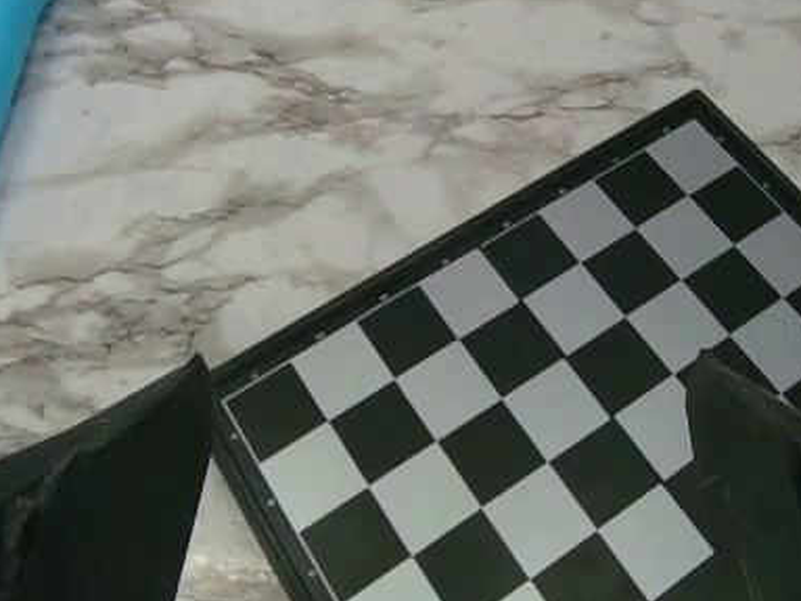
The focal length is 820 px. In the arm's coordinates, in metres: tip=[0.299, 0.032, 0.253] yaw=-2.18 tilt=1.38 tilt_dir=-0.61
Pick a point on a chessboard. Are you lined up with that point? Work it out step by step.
Chessboard: pixel (459, 457)
Where the gripper would land if it went straight down: (467, 583)
Gap right in the image ≈ -0.003 m
Gap up in the image ≈ 0.054 m
Image right, in the arm's axes = (cos(yaw), sin(yaw)) = (cos(-2.18), sin(-2.18)) = (-0.572, -0.820)
Image up, in the arm's axes = (-sin(yaw), cos(yaw)) = (0.820, -0.572)
Move = gap right × image right + gap up × image up = -0.003 × (-0.572, -0.820) + 0.054 × (0.820, -0.572) = (0.046, -0.028) m
Goal = tip + move = (0.299, 0.032) + (0.046, -0.028) = (0.345, 0.004) m
Distance to move = √(0.046² + (-0.028)²) = 0.054 m
Lined up (within 0.02 m)? 0.054 ≥ 0.02, so no
